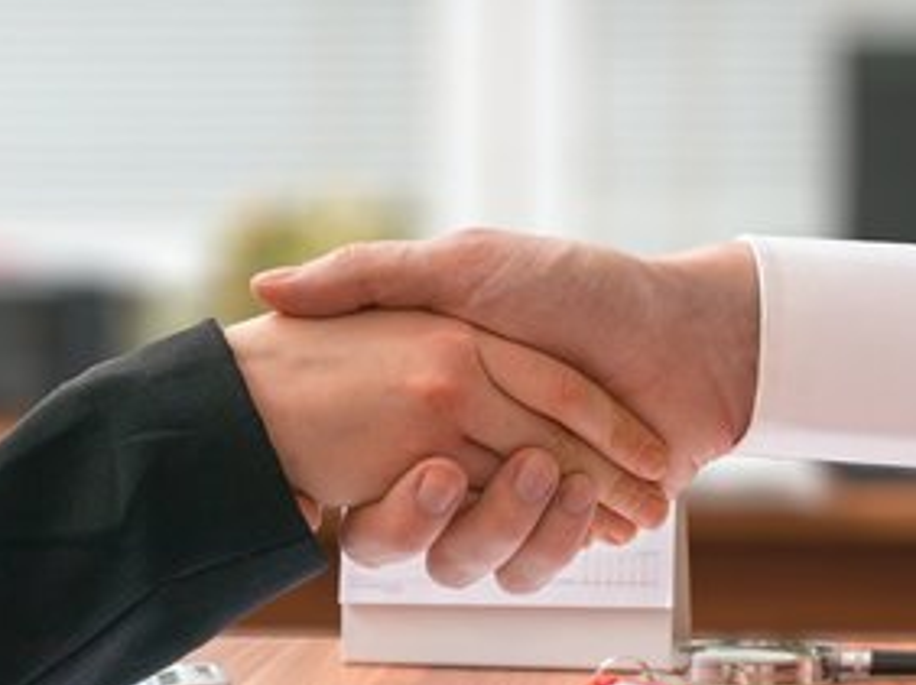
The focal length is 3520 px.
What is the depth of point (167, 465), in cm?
94.9
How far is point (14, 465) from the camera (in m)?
0.95
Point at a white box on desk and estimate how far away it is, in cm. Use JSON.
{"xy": [527, 621], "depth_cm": 129.8}
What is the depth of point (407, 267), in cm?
108.2
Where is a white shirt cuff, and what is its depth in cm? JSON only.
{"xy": [868, 355], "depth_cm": 113.5}
